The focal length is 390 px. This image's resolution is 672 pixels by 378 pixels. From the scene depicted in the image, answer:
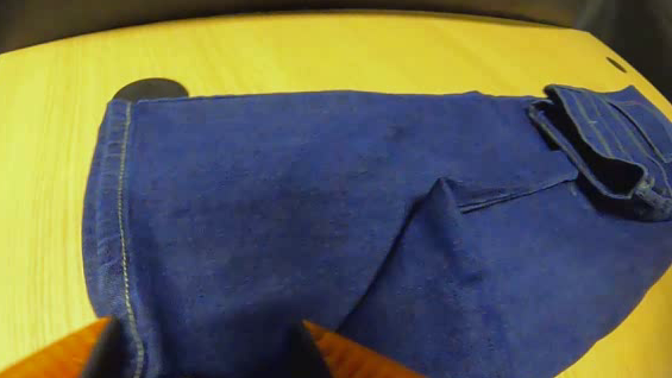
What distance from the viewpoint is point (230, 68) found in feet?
0.89

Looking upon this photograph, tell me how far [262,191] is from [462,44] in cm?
33.0

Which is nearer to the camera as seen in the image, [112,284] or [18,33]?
[112,284]

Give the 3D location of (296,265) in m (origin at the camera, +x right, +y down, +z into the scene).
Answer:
(-0.017, 0.040, 0.173)

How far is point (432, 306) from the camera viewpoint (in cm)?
16.5

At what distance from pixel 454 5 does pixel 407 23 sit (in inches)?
4.78

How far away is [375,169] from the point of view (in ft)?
0.72

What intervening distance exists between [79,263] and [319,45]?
0.903 feet

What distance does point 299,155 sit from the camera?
0.21 m

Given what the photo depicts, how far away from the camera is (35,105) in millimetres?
204

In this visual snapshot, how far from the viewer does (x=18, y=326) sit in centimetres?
12.0

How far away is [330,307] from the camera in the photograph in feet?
0.54

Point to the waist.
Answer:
(627, 155)

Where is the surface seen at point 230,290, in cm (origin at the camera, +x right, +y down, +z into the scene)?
(-4.4, 5.1, 15.6)

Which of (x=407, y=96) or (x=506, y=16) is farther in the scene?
(x=506, y=16)

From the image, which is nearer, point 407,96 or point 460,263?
point 460,263

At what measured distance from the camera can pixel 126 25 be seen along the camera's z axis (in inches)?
11.42

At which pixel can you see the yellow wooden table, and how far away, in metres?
(14, 196), 0.159 metres

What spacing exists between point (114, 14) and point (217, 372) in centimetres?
34.2
